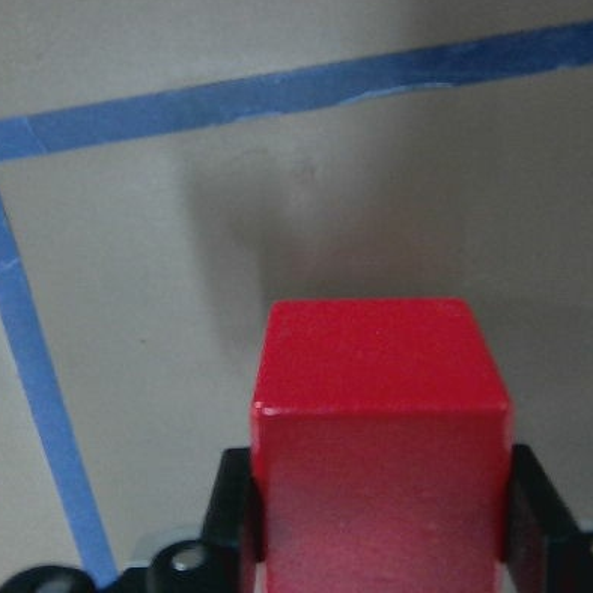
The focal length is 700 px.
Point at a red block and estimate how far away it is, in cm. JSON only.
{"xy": [381, 404], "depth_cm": 13.3}
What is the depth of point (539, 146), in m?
0.169
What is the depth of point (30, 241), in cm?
18.0
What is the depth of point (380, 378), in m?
0.141
